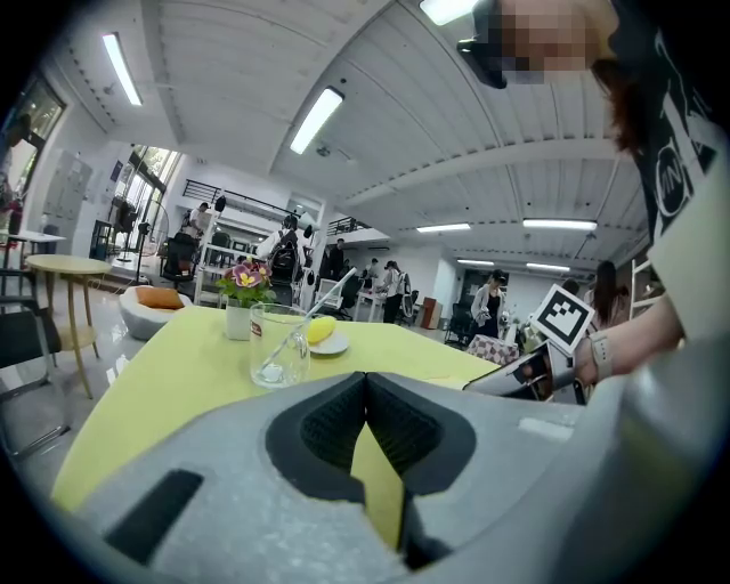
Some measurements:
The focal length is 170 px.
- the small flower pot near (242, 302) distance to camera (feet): 1.0
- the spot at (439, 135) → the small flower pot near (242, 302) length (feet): 8.4
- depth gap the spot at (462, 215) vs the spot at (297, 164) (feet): 1.8
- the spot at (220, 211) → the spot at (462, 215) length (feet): 14.9
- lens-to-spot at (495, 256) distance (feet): 15.4
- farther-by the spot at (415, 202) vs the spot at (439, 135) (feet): 5.8
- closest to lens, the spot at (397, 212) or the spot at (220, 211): spot at (220, 211)
